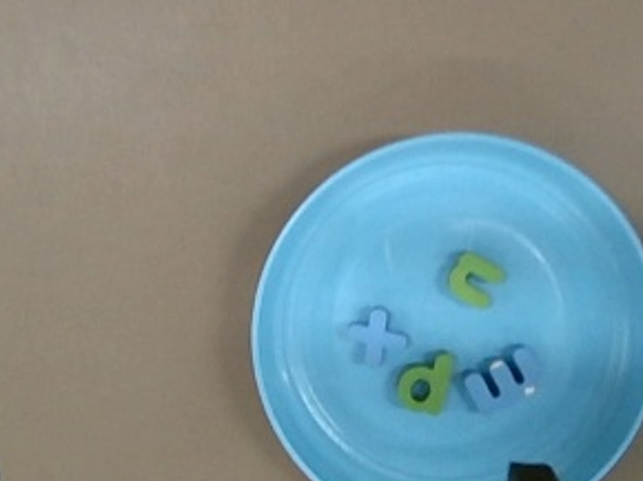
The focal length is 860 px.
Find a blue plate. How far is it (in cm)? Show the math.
Location: (415, 455)
Edges: (268, 416), (642, 248)
Size in the image = √((642 − 268)² + (416 − 248)²) = 410 px
True size ≈ 20.0 cm
Distance = focal length × true size ÷ size in the image = 860 × 20.0 ÷ 410 = 42.0 cm
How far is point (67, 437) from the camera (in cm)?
45.0
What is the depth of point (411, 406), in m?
0.434
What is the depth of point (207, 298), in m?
0.445
